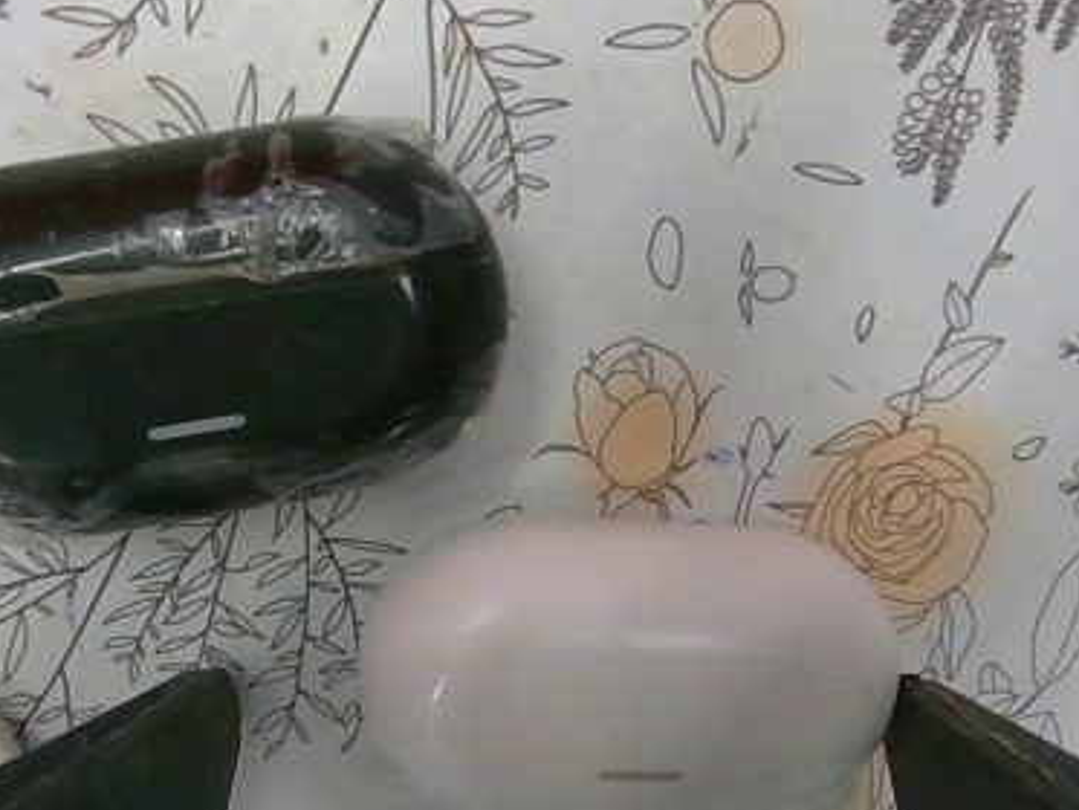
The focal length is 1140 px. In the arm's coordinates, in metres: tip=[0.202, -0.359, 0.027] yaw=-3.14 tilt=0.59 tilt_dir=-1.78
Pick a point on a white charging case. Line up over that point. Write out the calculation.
White charging case: at (559, 672)
Going straight down, the gripper lands at: (562, 703)
Gap right in the image ≈ -0.002 m
Gap up in the image ≈ 0.010 m
Image right, in the arm's axes = (cos(yaw), sin(yaw)) = (cos(-3.14), sin(-3.14)) = (-1.000, -0.002)
Image up, in the arm's axes = (-sin(yaw), cos(yaw)) = (0.002, -1.000)
Move = gap right × image right + gap up × image up = -0.002 × (-1.000, -0.002) + 0.010 × (0.002, -1.000) = (0.002, -0.010) m
New position = tip + move = (0.202, -0.359) + (0.002, -0.010) = (0.204, -0.369) m
Distance to move = √(0.002² + (-0.010)²) = 0.010 m
Already lined up (within 0.02 m)? 0.010 < 0.02, so yes
